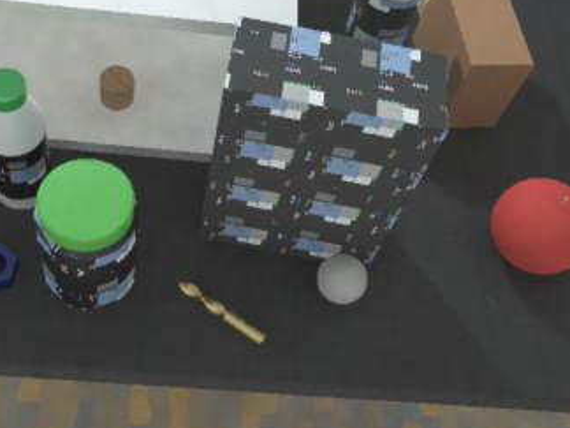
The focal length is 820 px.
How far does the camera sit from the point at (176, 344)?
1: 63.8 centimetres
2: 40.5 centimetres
1

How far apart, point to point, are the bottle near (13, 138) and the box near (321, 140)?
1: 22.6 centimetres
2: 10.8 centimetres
1

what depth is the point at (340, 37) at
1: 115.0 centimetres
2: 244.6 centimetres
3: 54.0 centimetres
3

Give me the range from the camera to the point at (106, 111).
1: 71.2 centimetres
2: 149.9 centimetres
1

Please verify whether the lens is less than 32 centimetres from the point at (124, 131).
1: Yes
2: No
2

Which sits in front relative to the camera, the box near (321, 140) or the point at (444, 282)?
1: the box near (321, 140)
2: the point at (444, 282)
1

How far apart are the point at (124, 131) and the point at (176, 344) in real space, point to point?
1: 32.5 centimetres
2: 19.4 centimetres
2

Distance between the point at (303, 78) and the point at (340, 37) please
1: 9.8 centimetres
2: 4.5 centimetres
2

